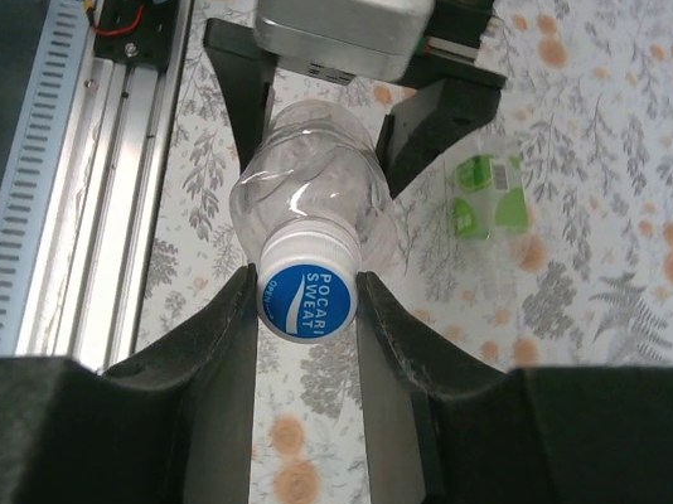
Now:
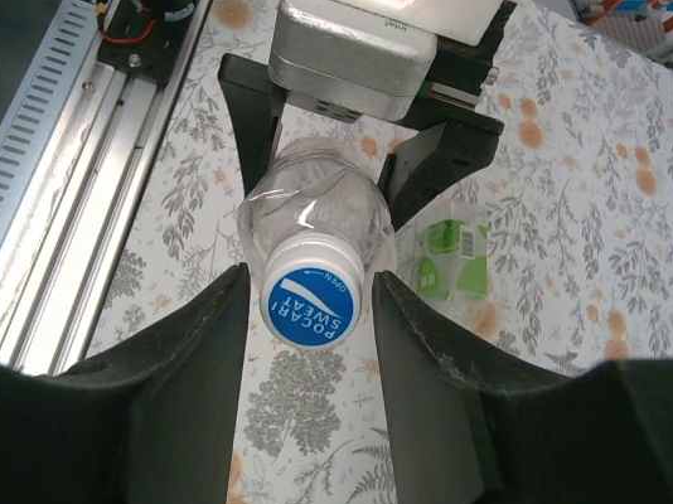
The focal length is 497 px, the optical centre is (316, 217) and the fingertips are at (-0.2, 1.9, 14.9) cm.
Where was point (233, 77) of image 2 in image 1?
[219, 43]
